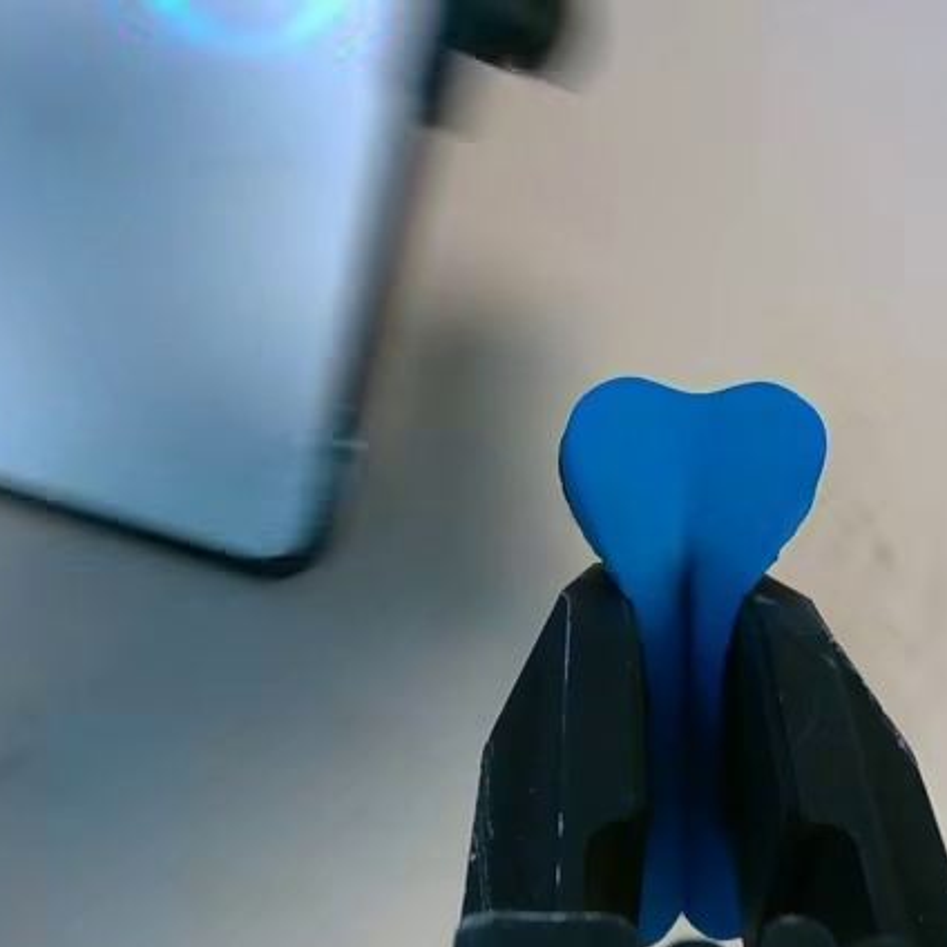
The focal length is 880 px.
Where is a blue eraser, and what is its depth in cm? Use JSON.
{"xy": [691, 479], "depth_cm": 10.3}
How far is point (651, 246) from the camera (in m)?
0.172
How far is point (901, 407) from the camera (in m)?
0.176
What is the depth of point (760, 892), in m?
0.083
